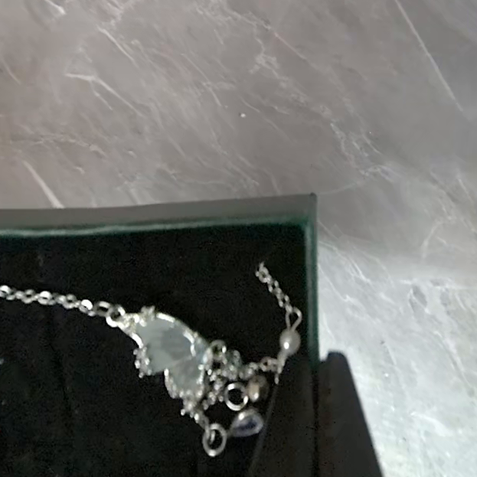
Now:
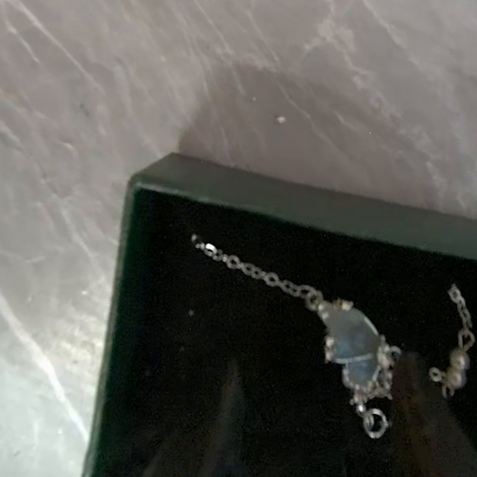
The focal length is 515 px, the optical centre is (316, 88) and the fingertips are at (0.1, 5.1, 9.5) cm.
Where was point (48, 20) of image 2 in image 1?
[114, 86]
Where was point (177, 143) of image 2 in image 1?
[186, 140]
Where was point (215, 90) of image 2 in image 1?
[205, 106]
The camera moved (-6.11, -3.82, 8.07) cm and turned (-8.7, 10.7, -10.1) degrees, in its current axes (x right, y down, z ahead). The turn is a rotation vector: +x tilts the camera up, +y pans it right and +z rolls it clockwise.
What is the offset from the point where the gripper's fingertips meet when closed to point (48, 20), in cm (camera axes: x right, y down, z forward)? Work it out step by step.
Match in image 1: (114, 86)
Lens distortion: small
Corrected for the turn = (114, 86) rotated by (8.7, -10.7, 10.1) degrees = (-1, -46)
Parallax in y = -46 − 20 = -66 px
Pixels from centre = -46 − 88 = -134 px
Depth = (focal length × move down − pixels from centre × move ahead) ÷ parallax = (515 × (-3.82) − (-134) × 8.07) ÷ (-66) = (-1967.3 − (-1081.38)) ÷ (-66) = -885.92 ÷ (-66) = 13.4 cm
Right of the camera = (x − centre x) × depth ÷ focal length = (48 − 316) × 13.4 ÷ 515 = -7.0 cm
Down from the camera = (y − centre y) × depth ÷ focal length = (20 − 88) × 13.4 ÷ 515 = -1.8 cm
From the fingertips = (right, down, depth) − fingertips = (-7.0, -1.8, 13.4) − (0.1, 5.1, 9.5) = (-7.1, -6.9, 3.9) cm
If I closed now, would that point be between the fingertips? no
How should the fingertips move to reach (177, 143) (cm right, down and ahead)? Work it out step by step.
Match in image 1: (186, 140)
Lens distortion: small
Corrected for the turn = (186, 140) rotated by (8.7, -10.7, 10.1) degrees = (77, 29)
Parallax in y = 29 − 143 = -114 px
Pixels from centre = 29 − 88 = -59 px
Depth = (focal length × move down − pixels from centre × move ahead) ÷ parallax = (515 × (-3.82) − (-59) × 8.07) ÷ (-114) = (-1967.3 − (-476.13)) ÷ (-114) = -1491.17 ÷ (-114) = 13.1 cm
Right of the camera = (x − centre x) × depth ÷ focal length = (177 − 316) × 13.1 ÷ 515 = -3.5 cm
Down from the camera = (y − centre y) × depth ÷ focal length = (143 − 88) × 13.1 ÷ 515 = 1.4 cm
From the fingertips = (right, down, depth) − fingertips = (-3.5, 1.4, 13.1) − (0.1, 5.1, 9.5) = (-3.6, -3.7, 3.6) cm
If I closed now, would that point be between the fingertips? no
